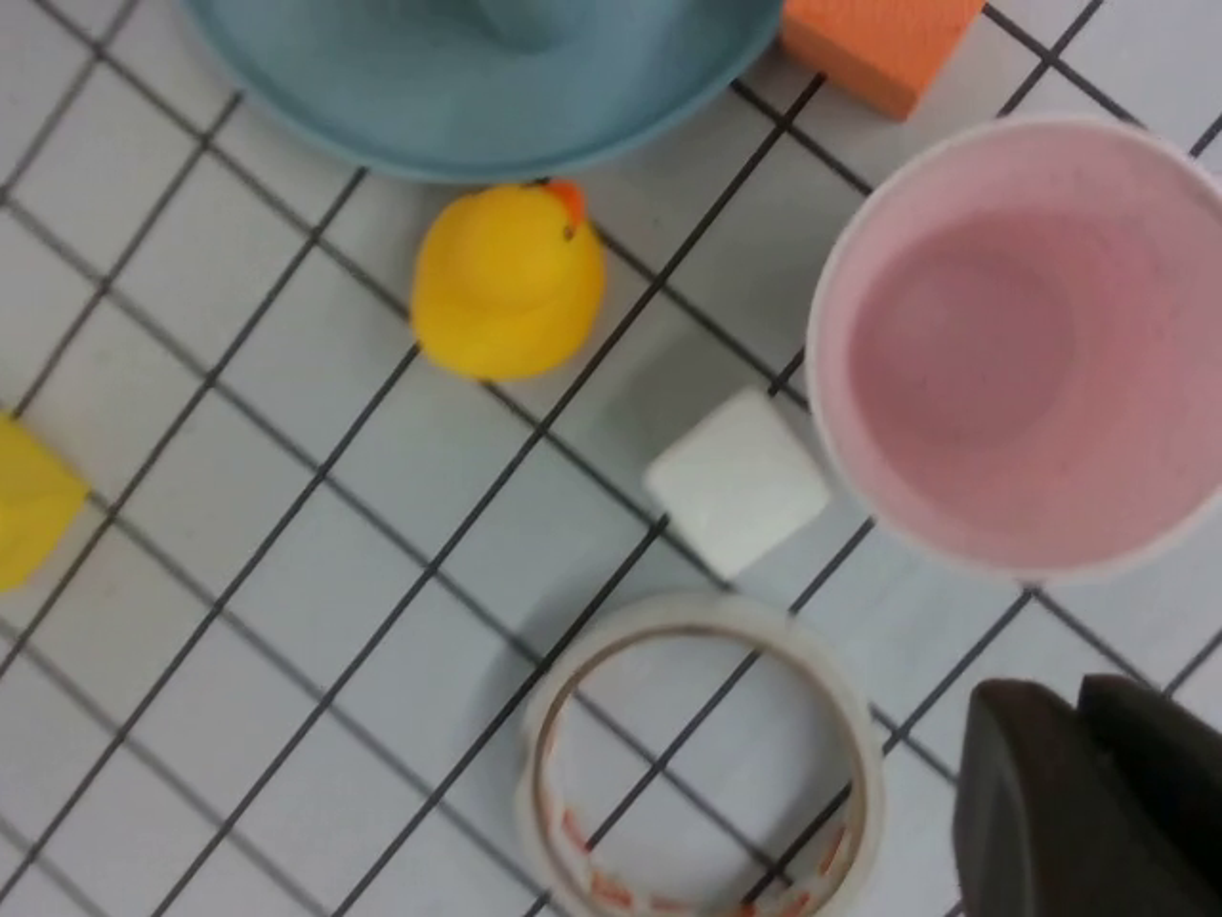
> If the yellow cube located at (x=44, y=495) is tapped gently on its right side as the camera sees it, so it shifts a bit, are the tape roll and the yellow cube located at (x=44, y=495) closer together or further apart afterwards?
Further apart.
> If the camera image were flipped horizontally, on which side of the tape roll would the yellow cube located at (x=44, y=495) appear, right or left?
Right.
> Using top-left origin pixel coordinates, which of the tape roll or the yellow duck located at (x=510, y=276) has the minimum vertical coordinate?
The yellow duck.
